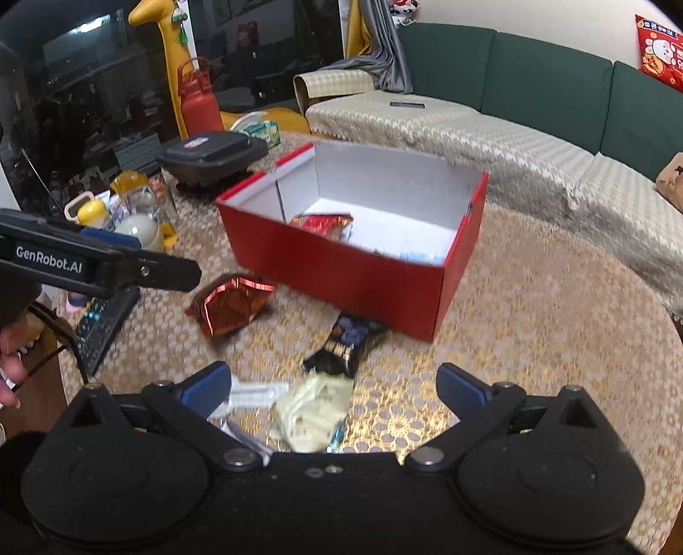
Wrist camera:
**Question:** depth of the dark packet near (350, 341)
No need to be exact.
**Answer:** Its depth is about 29 centimeters.

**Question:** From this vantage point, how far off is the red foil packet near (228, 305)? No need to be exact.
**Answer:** I'd estimate 33 centimeters.

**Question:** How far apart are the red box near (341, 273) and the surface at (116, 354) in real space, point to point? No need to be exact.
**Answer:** That's roughly 30 centimeters.

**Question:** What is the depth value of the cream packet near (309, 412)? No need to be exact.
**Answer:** Somewhere near 23 centimeters.

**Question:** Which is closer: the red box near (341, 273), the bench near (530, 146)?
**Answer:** The red box is nearer.

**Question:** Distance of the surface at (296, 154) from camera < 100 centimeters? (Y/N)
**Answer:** Y.

